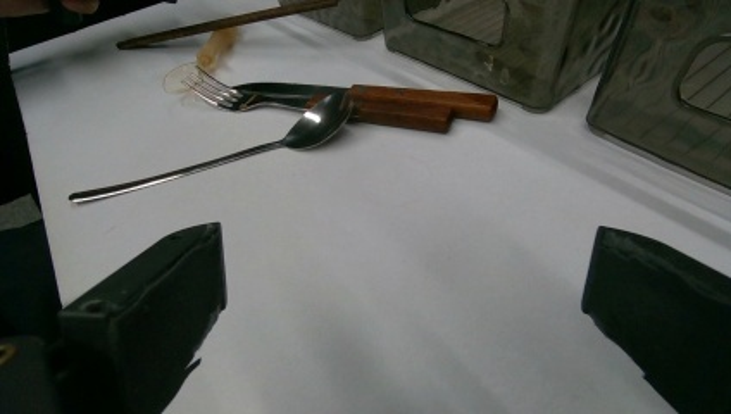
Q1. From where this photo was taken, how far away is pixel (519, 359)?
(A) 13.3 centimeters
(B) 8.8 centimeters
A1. (A) 13.3 centimeters

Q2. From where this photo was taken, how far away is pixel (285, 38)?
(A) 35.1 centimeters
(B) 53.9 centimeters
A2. (A) 35.1 centimeters

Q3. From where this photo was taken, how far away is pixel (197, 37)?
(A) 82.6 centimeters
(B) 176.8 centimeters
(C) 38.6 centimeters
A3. (C) 38.6 centimeters

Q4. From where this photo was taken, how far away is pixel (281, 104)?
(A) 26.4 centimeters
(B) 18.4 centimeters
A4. (A) 26.4 centimeters

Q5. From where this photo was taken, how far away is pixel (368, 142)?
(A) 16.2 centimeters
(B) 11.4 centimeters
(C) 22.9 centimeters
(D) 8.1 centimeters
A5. (C) 22.9 centimeters

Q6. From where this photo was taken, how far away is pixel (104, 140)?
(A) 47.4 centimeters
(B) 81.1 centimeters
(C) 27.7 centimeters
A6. (C) 27.7 centimeters

